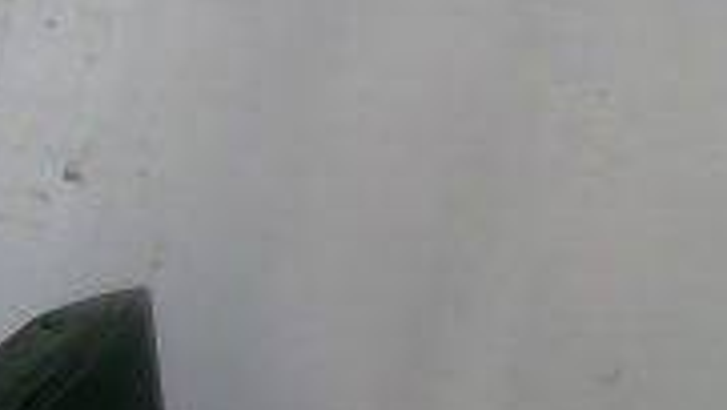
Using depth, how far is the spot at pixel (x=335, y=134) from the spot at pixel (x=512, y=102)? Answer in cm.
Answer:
6.1
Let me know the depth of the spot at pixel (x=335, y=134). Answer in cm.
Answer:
30.1
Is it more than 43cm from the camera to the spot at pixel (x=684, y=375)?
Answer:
no
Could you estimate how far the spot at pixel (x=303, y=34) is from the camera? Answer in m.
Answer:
0.304
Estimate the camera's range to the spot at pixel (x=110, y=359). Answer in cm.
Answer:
8.5
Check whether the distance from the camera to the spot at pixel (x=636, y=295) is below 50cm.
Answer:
yes
